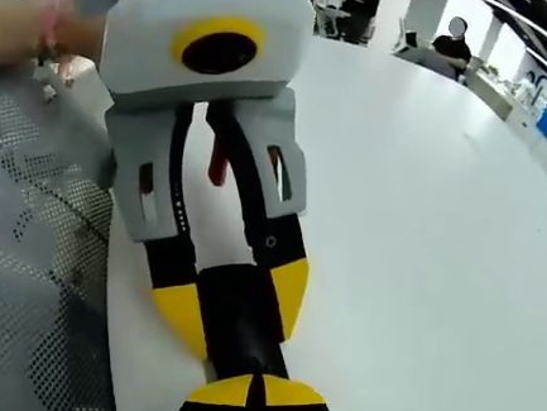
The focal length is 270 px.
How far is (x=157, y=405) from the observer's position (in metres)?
0.102

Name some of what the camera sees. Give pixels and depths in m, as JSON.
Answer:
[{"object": "remote control", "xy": [241, 325], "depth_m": 0.128}]

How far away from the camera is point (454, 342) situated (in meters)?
0.151

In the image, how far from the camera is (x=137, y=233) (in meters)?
0.106

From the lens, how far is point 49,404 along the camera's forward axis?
9.0 cm

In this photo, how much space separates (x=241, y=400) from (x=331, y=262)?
12.3 centimetres

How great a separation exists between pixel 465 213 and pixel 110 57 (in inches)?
13.16

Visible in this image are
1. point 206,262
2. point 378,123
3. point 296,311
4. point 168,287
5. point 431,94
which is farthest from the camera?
point 431,94

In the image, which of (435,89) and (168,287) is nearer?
(168,287)

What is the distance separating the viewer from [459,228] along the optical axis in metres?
0.232

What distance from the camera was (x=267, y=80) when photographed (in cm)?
9.5

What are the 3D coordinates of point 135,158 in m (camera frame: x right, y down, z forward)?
(-0.059, -0.022, 0.104)

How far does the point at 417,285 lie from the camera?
17.9 cm

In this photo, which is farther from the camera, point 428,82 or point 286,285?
point 428,82

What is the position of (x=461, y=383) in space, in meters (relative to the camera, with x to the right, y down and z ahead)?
(0.148, 0.124, 0.129)

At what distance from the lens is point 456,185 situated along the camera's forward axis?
284 millimetres

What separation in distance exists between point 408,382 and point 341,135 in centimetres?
24.8

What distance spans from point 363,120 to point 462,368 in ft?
0.983
